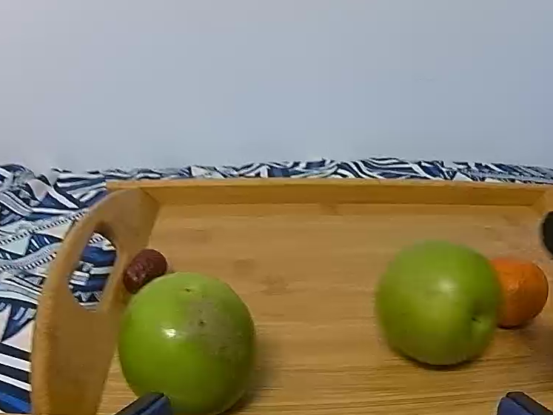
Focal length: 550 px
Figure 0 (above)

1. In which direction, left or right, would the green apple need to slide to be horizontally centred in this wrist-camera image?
left
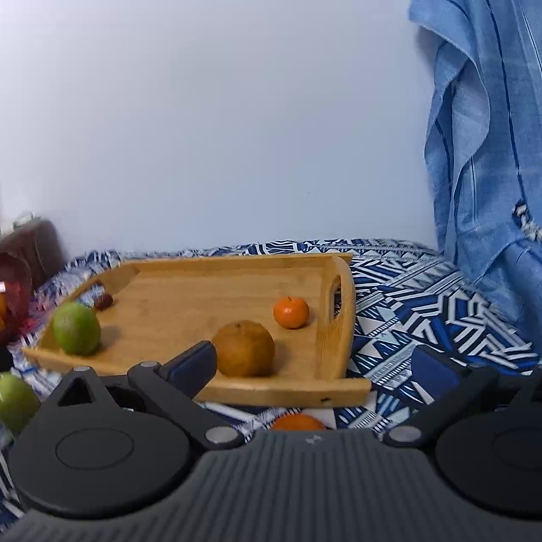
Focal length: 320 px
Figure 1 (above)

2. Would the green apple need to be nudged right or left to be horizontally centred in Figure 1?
right
